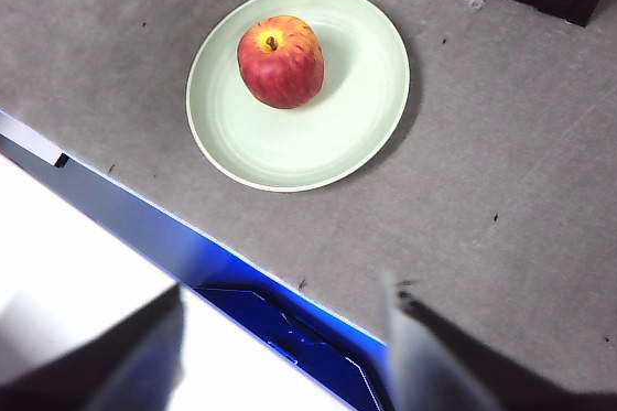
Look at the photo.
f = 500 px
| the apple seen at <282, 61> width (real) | 7 centimetres |
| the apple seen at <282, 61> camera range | 39 centimetres |
